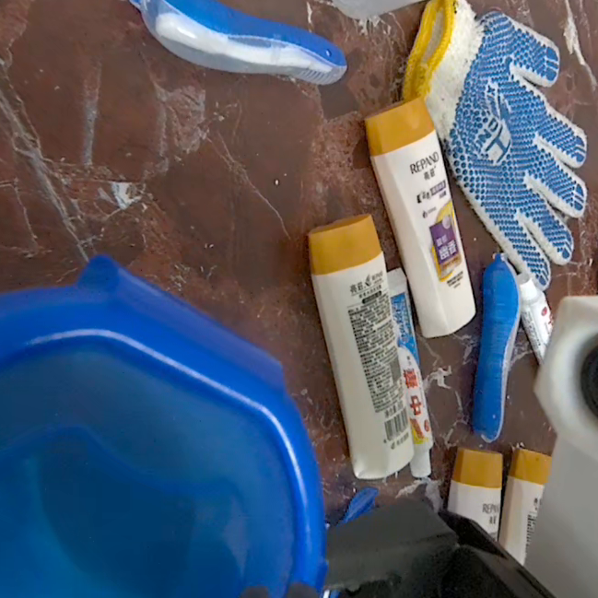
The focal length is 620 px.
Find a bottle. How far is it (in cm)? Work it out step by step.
Position in the image: (349, 275)
Edges: (338, 221), (388, 474)
Span in pixels = sqrt((388 - 338)^2 + (474 - 221)^2) = 258 px
Real span: about 11.8 cm
Depth = focal length * real span / span in pixels = 620 * 11.8 / 258 = 28.4 cm
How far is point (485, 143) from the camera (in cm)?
38.8
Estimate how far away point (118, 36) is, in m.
0.238
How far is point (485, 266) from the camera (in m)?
0.400
